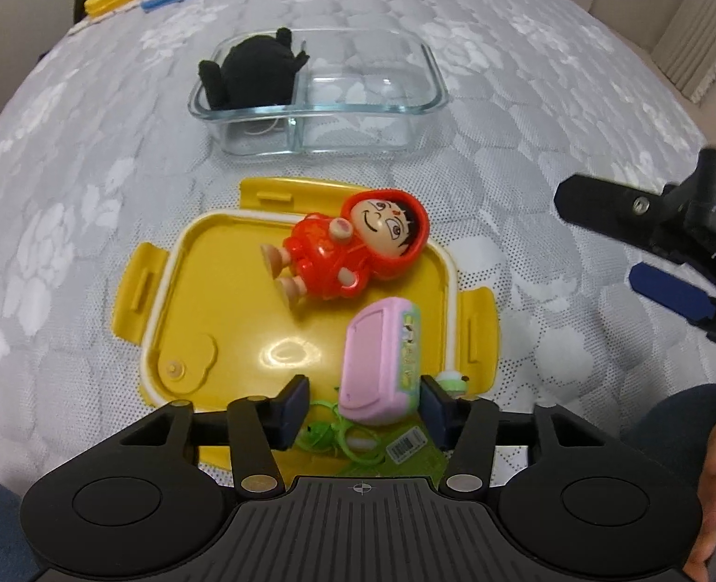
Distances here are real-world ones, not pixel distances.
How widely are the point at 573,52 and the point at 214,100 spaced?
0.582m

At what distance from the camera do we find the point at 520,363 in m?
0.201

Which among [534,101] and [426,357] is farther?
[534,101]

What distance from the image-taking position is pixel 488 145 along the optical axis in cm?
27.9

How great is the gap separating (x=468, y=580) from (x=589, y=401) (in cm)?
21.5

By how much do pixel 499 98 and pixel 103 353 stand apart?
16.73 inches

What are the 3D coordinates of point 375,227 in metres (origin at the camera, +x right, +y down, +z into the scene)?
(0.009, -0.033, 0.176)

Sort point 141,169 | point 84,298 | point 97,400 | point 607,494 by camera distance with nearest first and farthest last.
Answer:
point 607,494, point 97,400, point 84,298, point 141,169

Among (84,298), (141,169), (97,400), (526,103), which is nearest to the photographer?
(97,400)

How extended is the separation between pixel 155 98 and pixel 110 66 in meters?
0.175

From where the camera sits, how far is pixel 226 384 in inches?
7.16

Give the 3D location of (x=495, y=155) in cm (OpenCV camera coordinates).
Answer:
(12.1, -12.0, 27.3)

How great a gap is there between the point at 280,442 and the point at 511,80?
43.1cm

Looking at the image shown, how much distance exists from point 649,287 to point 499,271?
0.105 m

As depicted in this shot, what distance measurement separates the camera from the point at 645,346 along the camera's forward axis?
0.212m

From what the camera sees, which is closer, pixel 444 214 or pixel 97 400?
pixel 97 400

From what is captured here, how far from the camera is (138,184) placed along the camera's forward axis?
236 mm

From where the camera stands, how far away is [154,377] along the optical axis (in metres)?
0.177

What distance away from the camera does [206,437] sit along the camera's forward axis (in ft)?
0.288

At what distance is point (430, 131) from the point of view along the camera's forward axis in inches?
10.93

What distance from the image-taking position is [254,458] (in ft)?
0.229

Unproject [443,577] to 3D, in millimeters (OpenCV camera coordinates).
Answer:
(12, 41, 37)
